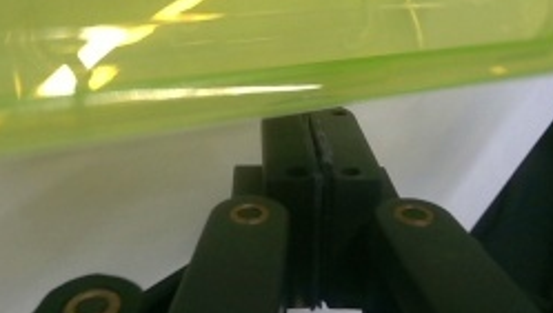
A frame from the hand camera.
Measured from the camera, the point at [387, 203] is 8 centimetres away.
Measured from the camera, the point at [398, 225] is 7 centimetres away.
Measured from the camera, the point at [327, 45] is 13 centimetres away.
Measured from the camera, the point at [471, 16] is 16 centimetres away.
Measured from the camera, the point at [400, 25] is 14 centimetres away.
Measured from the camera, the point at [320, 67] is 13 centimetres away.
